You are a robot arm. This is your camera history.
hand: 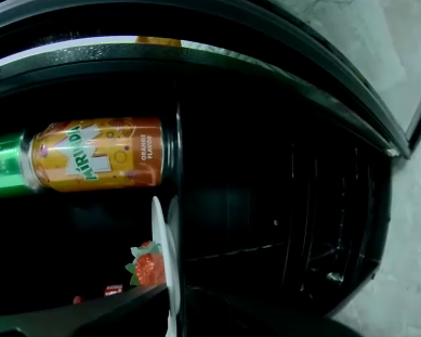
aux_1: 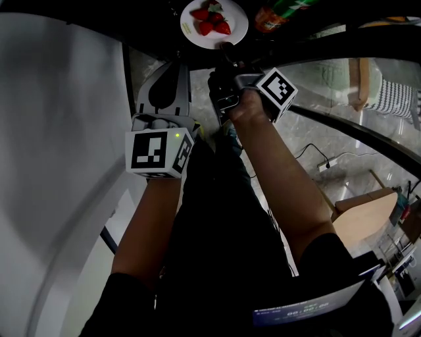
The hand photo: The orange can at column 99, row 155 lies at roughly 10.6cm from the camera.
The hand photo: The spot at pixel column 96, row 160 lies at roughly 10.6cm from the camera.
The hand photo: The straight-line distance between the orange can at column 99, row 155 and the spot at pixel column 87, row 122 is 3.3cm.
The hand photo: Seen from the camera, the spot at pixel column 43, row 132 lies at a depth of 9.4cm.
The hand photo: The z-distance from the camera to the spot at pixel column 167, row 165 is 13.1cm.
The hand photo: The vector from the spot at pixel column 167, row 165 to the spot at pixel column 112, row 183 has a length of 4.9cm.
